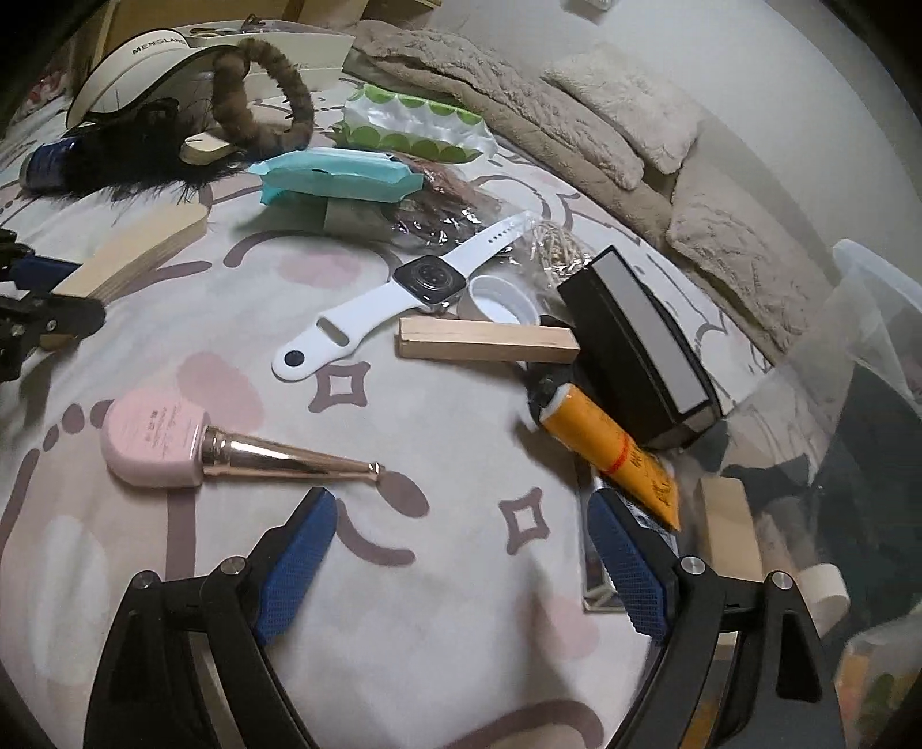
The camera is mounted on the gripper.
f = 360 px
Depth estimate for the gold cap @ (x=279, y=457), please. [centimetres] 10.8
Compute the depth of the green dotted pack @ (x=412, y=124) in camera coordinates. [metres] 0.217
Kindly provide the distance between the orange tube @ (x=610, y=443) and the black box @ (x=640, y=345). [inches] 2.3
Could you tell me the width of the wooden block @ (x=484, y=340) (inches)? 0.8
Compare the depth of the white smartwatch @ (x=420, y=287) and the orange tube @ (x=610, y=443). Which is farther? white smartwatch
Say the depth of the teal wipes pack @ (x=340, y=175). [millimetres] 160
